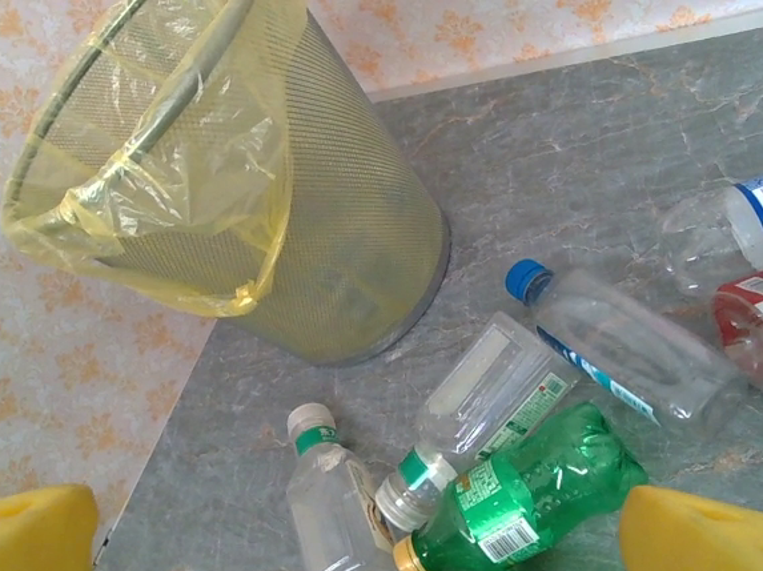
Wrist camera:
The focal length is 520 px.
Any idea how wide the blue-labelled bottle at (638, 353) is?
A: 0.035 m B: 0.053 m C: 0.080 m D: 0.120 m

B

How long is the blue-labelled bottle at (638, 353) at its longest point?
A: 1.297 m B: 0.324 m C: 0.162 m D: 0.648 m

C

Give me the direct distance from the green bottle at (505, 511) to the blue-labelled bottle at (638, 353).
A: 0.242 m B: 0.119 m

B

